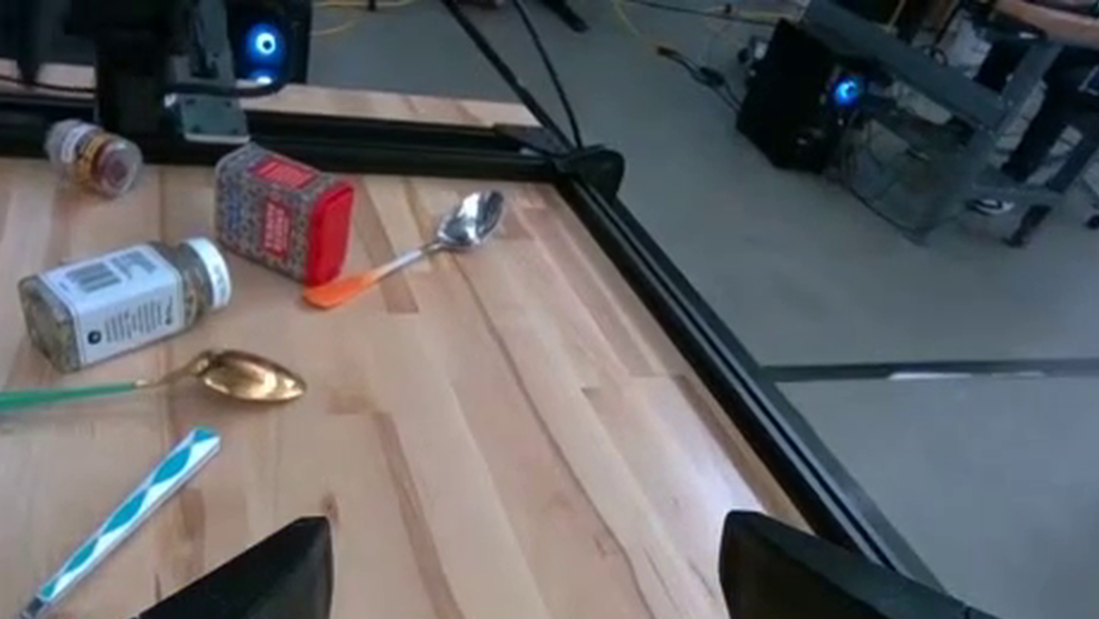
Q: What is the distance between the small bottle @ <111, 302> and the spoon @ <467, 225>, measured point to point (centimeters)?
A: 27.7 centimetres.
Q: Work out how long the small bottle @ <111, 302> is. I need it in centimeters.
A: 11.2 centimetres.
Q: Where along the depth axis is the small bottle @ <111, 302>, counting from the camera (centimeters)?
A: 41.9 centimetres.
Q: What's the actual width across the small bottle @ <111, 302> (centimeters)?
A: 5.3 centimetres.
Q: What's the camera depth reading for the spoon @ <467, 225> (centimeters)?
A: 60.0 centimetres.
